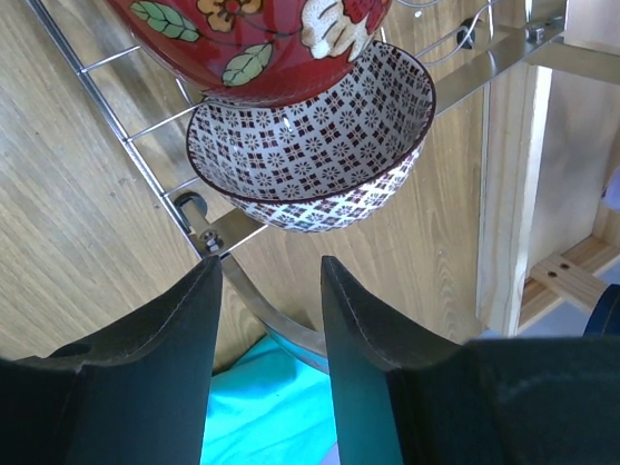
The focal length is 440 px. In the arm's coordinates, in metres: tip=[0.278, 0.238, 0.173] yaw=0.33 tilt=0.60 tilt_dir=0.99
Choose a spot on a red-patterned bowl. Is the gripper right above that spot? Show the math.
Red-patterned bowl: at (264, 22)
Going straight down, the gripper lands at: (156, 130)
Offset right in the picture ≈ 0.010 m
Offset up in the picture ≈ 0.075 m
Picture right, in the arm's axes = (cos(yaw), sin(yaw)) = (cos(0.33), sin(0.33)) = (0.946, 0.324)
Picture up, in the arm's axes = (-sin(yaw), cos(yaw)) = (-0.324, 0.946)
Move = offset right × picture right + offset up × picture up = 0.010 × (0.946, 0.324) + 0.075 × (-0.324, 0.946) = (-0.015, 0.074) m
Target = tip + move = (0.278, 0.238) + (-0.015, 0.074) = (0.263, 0.312) m
Distance to move = √((-0.015)² + 0.074²) = 0.076 m
Lined up (within 0.02 m)? 0.076 ≥ 0.02, so no
